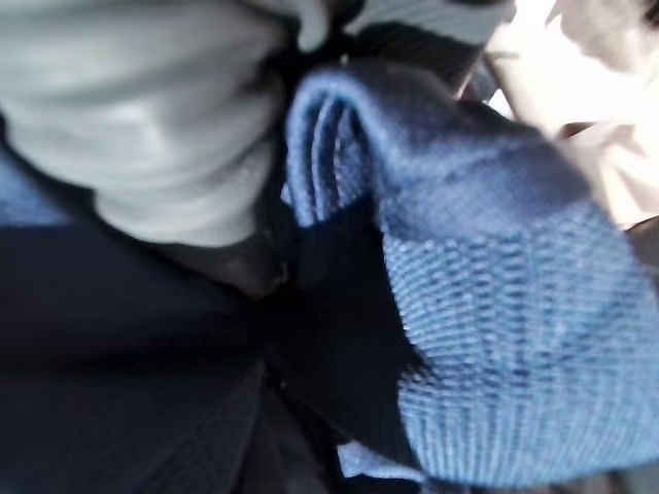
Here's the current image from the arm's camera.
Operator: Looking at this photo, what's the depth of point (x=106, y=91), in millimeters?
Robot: 51 mm
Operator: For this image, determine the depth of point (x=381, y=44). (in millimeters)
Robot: 67 mm
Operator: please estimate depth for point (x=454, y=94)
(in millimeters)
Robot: 75 mm
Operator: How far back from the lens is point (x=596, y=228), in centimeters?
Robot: 4.7 cm
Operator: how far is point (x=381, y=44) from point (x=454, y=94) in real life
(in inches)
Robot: 0.8 in
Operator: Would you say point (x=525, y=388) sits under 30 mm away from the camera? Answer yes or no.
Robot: no
